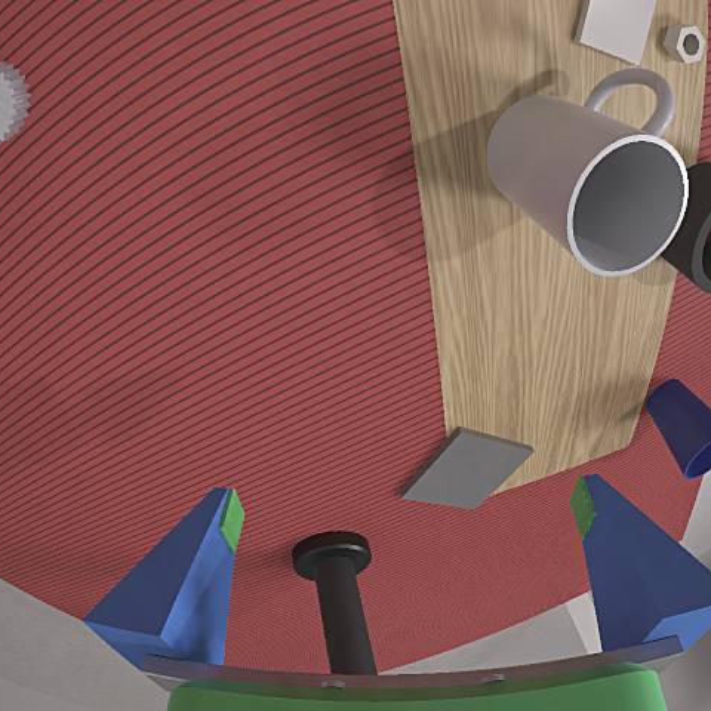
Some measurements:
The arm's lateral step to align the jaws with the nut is 7.9 inches right.
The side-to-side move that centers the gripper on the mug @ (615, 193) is 5.2 inches right.
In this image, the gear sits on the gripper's left.
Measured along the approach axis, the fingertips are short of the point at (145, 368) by 6.3 inches.
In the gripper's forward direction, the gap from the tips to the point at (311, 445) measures 7.6 inches.
